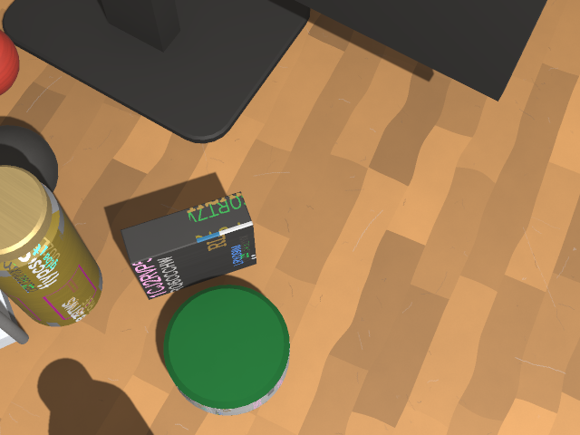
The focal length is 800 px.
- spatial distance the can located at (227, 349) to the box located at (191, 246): 2.9 inches.
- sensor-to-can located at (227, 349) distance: 20.9 inches.
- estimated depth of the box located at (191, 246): 20.4 inches.
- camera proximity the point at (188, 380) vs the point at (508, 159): The point at (188, 380).
